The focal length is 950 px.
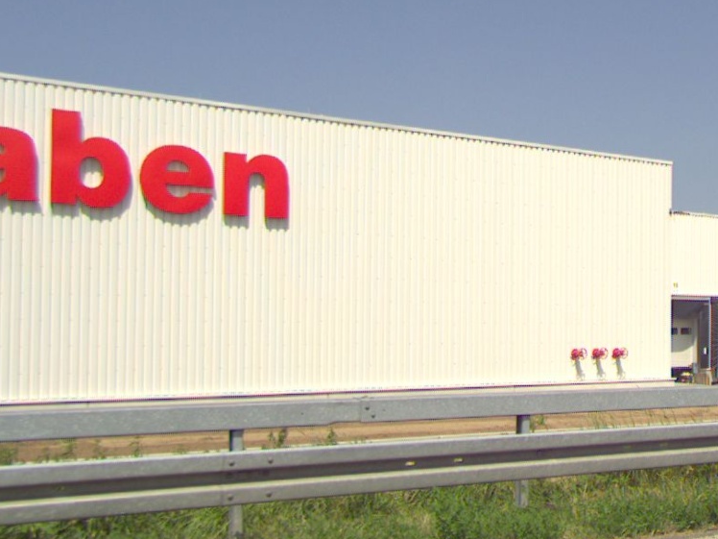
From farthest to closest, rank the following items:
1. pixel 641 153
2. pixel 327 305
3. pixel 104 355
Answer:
pixel 641 153 > pixel 327 305 > pixel 104 355

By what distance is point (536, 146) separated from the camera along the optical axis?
30.0 m

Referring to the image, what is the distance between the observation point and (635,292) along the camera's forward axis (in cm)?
3138

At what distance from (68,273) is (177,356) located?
3.17 metres

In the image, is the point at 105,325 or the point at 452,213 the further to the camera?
the point at 452,213

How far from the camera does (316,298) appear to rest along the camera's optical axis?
27188mm

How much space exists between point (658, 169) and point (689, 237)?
15777 millimetres

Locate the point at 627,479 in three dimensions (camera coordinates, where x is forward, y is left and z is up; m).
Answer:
(8.48, -2.47, -1.89)

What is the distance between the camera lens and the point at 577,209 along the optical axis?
100ft

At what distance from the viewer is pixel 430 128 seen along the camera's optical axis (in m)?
28.7

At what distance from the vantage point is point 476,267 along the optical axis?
95.4ft

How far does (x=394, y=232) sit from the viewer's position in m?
28.1

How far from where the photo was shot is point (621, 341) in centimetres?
3075

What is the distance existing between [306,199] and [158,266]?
423cm

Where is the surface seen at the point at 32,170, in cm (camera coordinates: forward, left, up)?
(2477, 748, 222)

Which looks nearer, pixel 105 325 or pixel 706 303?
pixel 105 325

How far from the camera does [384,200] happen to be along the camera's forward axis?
91.9 feet

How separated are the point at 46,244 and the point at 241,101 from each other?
593 cm

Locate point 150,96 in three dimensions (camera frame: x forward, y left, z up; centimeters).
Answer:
(2582, 506, 419)

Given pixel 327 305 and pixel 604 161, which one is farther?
pixel 604 161

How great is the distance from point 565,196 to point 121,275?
13627 millimetres

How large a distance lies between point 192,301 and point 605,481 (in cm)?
1875

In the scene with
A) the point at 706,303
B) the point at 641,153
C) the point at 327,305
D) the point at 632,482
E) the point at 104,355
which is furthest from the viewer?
the point at 706,303
